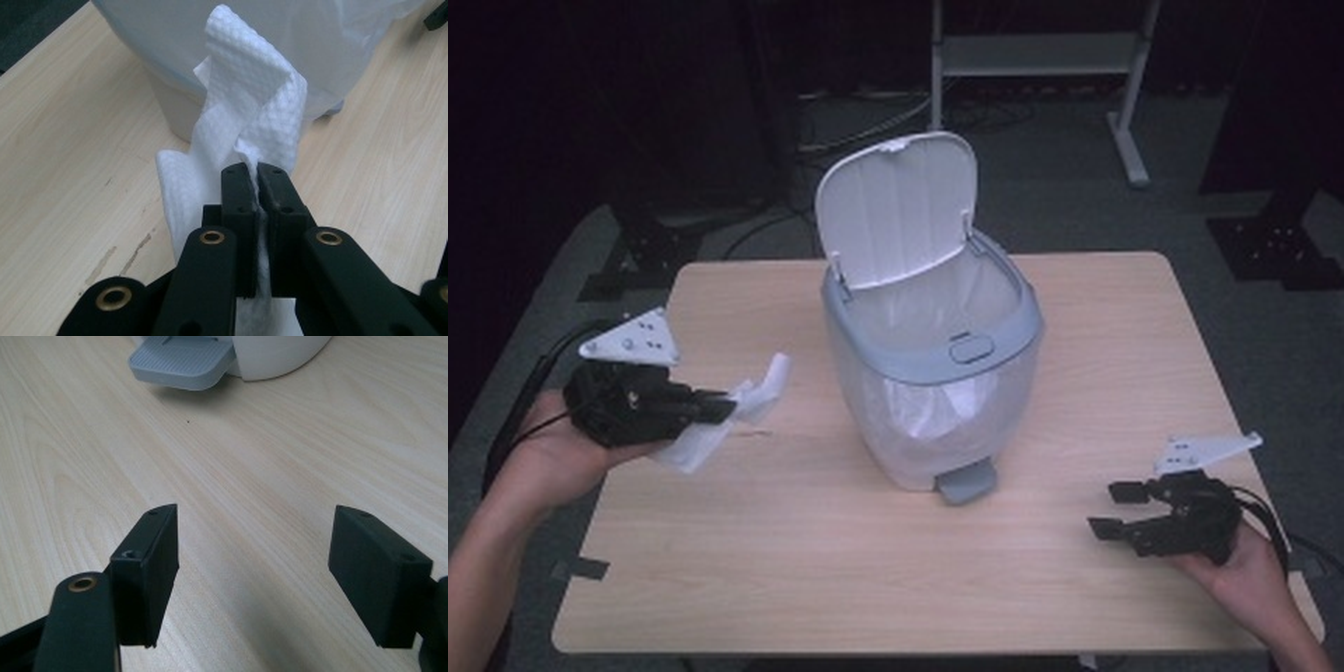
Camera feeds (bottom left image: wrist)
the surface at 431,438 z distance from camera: 161 millimeters
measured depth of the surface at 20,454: 224 millimeters
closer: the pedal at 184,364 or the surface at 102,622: the surface at 102,622
